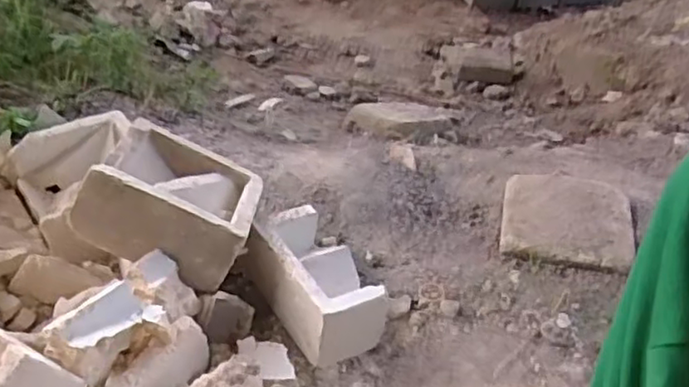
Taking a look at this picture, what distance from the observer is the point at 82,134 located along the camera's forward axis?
102.8cm

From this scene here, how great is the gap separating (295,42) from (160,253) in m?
1.387

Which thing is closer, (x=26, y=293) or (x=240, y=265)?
(x=26, y=293)

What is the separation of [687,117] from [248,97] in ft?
3.565

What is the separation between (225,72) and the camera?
75.54 inches

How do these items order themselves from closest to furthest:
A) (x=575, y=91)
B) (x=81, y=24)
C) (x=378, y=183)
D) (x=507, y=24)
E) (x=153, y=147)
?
(x=153, y=147)
(x=378, y=183)
(x=81, y=24)
(x=575, y=91)
(x=507, y=24)

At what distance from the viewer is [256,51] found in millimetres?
2015

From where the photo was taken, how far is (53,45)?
4.310 feet

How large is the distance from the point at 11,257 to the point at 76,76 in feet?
1.650

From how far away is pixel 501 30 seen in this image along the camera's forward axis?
8.020 feet

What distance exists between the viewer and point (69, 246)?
917 mm

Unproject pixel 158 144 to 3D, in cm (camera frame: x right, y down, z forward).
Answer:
(-25.5, -6.7, 92.3)

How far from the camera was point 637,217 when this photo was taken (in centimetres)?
107.2

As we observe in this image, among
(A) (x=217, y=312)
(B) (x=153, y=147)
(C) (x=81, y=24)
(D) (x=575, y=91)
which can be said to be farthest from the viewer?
(D) (x=575, y=91)

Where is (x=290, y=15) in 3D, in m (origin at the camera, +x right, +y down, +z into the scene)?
(-0.175, -0.578, 2.170)

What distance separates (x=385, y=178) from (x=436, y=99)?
0.780 metres

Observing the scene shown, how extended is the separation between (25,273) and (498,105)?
4.471 feet

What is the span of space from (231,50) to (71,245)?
4.010 ft

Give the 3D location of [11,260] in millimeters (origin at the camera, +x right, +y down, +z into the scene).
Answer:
(-440, 89, 891)

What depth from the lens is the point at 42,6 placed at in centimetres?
177.5

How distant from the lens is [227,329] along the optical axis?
0.816 metres

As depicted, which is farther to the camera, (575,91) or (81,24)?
(575,91)

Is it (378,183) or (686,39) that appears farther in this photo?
(686,39)
